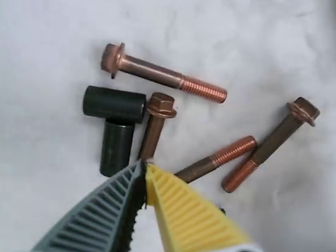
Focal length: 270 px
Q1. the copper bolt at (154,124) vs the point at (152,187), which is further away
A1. The copper bolt at (154,124)

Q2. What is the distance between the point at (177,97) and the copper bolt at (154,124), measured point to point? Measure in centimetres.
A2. Roughly 2.3 cm

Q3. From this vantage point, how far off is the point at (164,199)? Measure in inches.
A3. Roughly 4.0 in

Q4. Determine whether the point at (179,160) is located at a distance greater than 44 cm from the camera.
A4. No

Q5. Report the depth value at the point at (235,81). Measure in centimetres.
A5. Roughly 16.6 cm

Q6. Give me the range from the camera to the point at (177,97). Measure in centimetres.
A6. Roughly 16.7 cm

